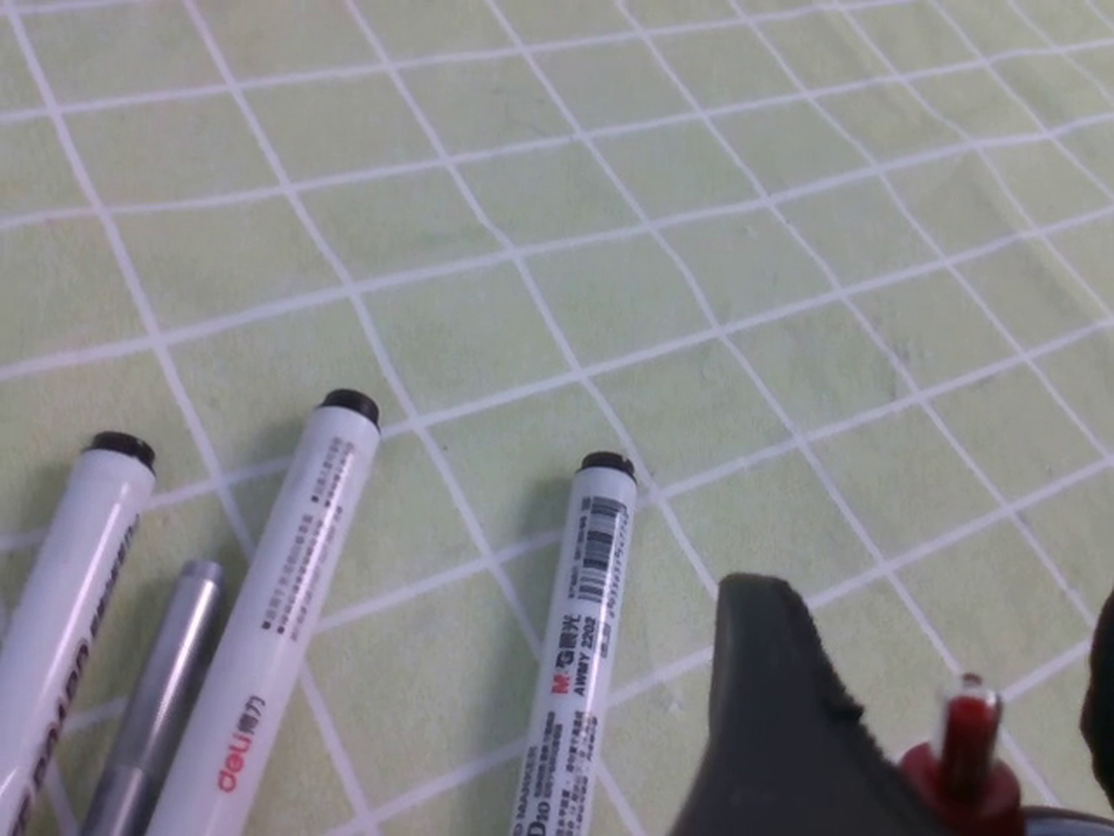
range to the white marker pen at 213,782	0.18 metres
